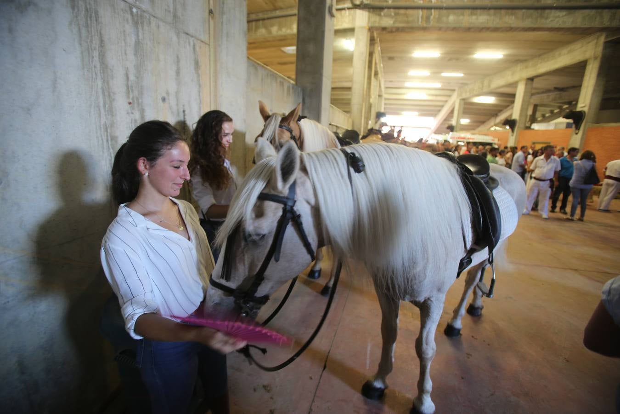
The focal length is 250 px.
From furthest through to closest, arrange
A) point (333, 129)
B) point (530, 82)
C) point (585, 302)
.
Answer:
point (530, 82), point (333, 129), point (585, 302)

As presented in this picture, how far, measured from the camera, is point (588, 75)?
10680 millimetres

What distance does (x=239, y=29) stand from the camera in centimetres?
285

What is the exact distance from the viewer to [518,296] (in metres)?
3.15

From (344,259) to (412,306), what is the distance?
213 centimetres

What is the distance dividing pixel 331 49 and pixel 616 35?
471 inches

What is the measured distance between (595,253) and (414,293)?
19.2 ft

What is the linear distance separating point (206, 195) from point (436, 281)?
67.4 inches

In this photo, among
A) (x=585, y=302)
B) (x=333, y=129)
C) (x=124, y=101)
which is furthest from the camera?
(x=333, y=129)

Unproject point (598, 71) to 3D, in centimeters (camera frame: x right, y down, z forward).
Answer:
(1198, -560, 1027)

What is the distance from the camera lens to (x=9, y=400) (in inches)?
46.7

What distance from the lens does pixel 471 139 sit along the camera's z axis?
1563 centimetres

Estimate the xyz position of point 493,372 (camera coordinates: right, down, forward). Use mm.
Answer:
(1507, 1363, 2035)

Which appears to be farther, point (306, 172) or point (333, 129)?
point (333, 129)

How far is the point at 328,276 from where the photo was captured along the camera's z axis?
3449mm

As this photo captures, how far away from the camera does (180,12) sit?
206cm

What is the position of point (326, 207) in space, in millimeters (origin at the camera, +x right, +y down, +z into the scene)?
(68, 3, 1031)

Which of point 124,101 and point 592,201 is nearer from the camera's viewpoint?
point 124,101

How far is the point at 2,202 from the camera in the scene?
3.62ft

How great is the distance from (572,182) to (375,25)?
27.3 ft

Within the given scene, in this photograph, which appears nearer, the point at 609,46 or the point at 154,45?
the point at 154,45

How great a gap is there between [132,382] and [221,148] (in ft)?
5.21

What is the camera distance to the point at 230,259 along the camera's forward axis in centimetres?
107
